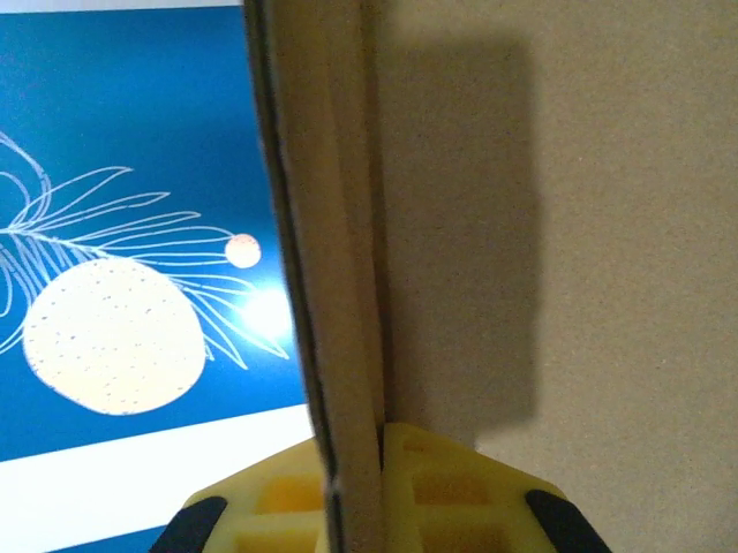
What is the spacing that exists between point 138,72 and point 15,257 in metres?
0.212

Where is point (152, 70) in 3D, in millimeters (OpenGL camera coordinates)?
(-198, 187, -409)

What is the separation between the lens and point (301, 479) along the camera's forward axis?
0.072 m

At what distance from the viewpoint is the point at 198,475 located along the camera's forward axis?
0.528 m

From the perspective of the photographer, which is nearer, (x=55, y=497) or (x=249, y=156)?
(x=249, y=156)

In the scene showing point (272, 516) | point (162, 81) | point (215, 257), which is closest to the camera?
point (272, 516)

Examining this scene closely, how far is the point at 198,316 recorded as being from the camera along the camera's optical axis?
1.570 ft

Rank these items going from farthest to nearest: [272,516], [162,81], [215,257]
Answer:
[215,257]
[162,81]
[272,516]

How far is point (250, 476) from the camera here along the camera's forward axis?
0.230 feet

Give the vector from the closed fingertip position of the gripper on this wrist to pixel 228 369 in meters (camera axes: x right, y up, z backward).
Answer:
(-0.157, -0.069, -0.408)

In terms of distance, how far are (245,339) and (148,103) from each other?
0.828ft

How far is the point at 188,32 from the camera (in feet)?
1.335

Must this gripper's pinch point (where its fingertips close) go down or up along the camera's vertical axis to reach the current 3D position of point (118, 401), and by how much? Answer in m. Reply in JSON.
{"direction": "down", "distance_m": 0.101}

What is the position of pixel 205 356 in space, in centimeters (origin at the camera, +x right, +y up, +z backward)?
(-17.8, -8.8, -49.2)

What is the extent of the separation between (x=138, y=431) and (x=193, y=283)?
182 millimetres

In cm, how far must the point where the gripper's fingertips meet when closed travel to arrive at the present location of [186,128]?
41.6

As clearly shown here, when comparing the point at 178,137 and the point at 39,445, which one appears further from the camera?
the point at 39,445

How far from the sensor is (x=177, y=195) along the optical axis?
1.450 ft

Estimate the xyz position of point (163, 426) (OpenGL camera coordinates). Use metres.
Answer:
(-0.231, -0.169, -0.503)

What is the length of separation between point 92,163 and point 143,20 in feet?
0.447

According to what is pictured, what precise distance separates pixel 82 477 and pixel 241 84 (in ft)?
1.505

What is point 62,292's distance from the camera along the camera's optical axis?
1.458 feet

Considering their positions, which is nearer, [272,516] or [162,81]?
[272,516]

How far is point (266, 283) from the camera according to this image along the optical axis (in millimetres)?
484

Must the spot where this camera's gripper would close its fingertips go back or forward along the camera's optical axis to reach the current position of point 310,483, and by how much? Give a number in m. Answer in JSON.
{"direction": "back", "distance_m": 0.020}

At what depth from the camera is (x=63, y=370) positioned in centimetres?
46.5

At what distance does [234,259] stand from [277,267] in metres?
0.044
